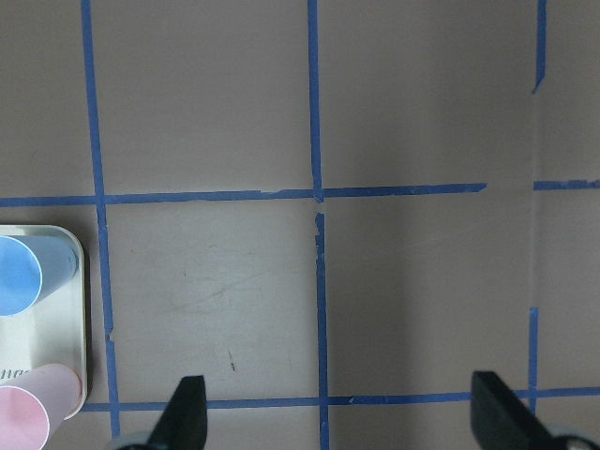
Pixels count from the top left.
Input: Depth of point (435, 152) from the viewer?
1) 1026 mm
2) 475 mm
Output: 2
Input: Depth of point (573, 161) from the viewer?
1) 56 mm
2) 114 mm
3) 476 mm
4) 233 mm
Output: 3
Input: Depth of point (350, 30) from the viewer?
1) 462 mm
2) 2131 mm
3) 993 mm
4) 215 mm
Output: 1
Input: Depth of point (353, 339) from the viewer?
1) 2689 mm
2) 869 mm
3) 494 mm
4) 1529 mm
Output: 3
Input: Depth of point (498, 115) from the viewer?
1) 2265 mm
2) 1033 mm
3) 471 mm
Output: 3
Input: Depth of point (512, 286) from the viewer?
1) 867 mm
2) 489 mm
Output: 2
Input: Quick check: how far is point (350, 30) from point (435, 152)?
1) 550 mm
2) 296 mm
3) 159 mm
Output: 3
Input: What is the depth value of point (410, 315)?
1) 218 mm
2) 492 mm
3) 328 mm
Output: 2
